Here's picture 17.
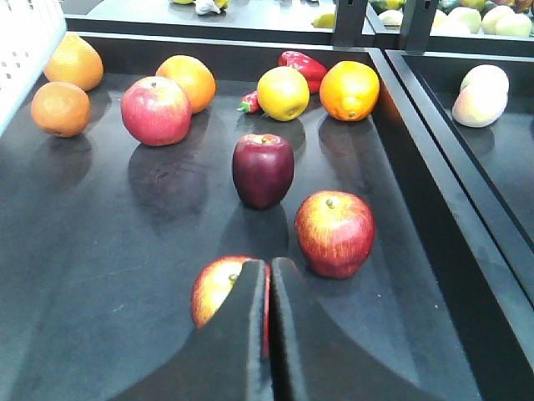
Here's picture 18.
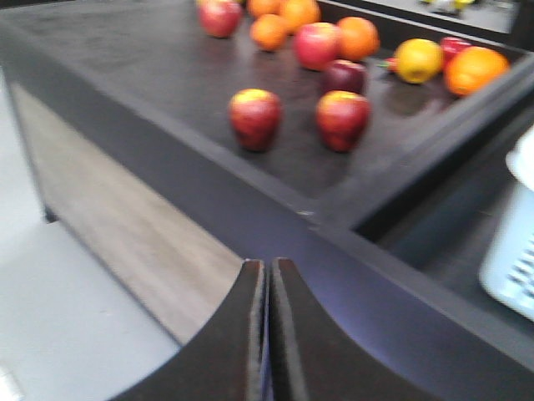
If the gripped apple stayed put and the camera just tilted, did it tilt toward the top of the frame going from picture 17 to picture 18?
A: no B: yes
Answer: A
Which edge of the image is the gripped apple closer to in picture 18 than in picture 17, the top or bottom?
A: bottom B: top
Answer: B
